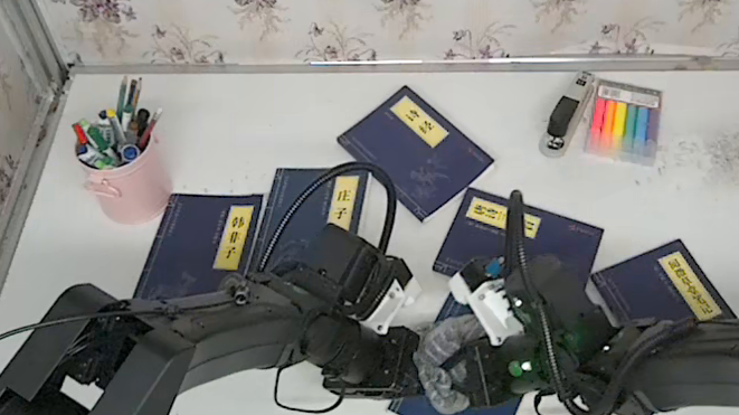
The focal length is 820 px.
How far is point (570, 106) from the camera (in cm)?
112.6
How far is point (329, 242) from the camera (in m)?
0.78
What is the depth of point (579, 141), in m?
1.15
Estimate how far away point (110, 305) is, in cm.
52.4
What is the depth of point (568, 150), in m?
1.14
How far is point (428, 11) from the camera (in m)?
1.22
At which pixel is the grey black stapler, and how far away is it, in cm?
(565, 124), 110.1 cm
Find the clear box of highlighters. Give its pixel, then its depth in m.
(624, 121), 1.159 m
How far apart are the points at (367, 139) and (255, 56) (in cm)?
25.3
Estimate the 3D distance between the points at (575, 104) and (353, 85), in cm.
35.6
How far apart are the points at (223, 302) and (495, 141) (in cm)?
59.9
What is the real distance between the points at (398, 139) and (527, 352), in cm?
41.8
